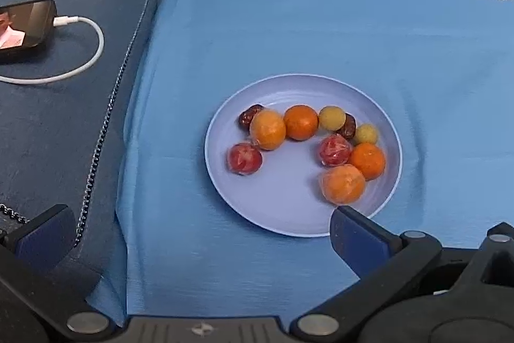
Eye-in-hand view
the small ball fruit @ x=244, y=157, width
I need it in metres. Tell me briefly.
Measured across, the small ball fruit @ x=244, y=157 comes to 0.035 metres.
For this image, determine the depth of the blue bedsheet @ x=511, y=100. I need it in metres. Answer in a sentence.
The blue bedsheet appears at a camera distance of 0.401 metres.
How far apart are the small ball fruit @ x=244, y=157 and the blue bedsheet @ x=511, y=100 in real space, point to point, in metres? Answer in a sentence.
The small ball fruit @ x=244, y=157 and the blue bedsheet @ x=511, y=100 are 0.371 metres apart.
